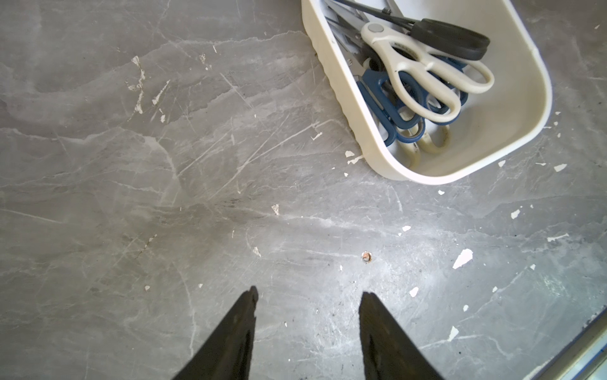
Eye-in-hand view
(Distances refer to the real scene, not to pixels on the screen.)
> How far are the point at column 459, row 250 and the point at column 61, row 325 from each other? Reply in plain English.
The point at column 459, row 250 and the point at column 61, row 325 sit about 38.8 centimetres from each other.
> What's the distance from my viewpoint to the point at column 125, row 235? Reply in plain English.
Seen from the camera, the point at column 125, row 235 lies at a depth of 20.5 centimetres.
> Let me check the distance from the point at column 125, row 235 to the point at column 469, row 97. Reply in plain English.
The straight-line distance between the point at column 125, row 235 and the point at column 469, row 97 is 38.4 centimetres.
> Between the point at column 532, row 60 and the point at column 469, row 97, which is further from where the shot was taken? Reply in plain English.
Of the point at column 469, row 97 and the point at column 532, row 60, the one sitting further away is the point at column 469, row 97.
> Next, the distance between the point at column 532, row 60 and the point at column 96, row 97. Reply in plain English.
In the real scene, the point at column 532, row 60 and the point at column 96, row 97 are separated by 40.6 centimetres, point to point.
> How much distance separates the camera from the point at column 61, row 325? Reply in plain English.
The scene depth at the point at column 61, row 325 is 19.2 centimetres.
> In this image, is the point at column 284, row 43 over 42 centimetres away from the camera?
No
